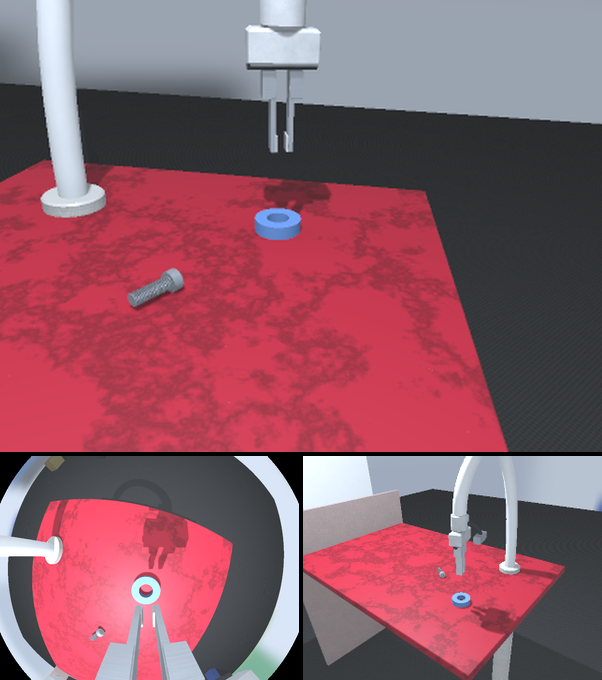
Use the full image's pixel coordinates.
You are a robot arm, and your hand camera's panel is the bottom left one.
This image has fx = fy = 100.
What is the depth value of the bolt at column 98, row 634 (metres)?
0.222 metres

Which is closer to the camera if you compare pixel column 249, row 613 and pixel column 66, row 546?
pixel column 66, row 546

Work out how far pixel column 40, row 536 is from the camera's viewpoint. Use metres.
0.219 metres

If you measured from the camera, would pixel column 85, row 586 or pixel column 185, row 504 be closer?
pixel column 85, row 586

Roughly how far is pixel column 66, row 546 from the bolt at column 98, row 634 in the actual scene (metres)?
0.276 metres

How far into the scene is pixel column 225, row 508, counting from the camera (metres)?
0.999 metres

